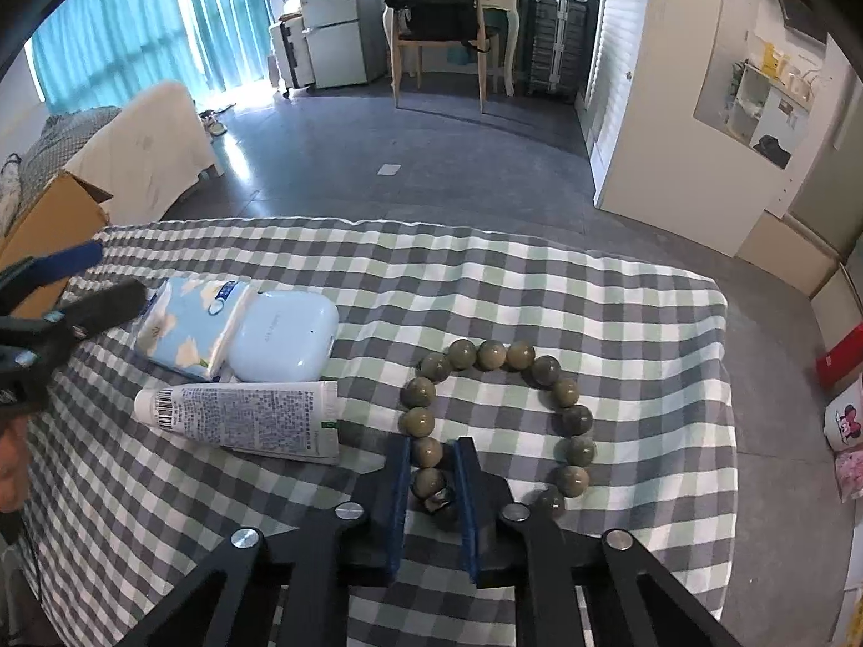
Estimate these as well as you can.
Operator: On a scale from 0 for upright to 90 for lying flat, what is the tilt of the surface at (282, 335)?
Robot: about 85°
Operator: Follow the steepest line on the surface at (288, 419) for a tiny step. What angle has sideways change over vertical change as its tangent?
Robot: about 67°
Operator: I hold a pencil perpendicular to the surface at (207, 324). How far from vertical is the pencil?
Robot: about 5°
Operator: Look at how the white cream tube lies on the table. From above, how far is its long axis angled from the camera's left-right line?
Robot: about 2°
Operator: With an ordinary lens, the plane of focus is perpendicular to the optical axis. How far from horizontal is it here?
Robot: about 33°
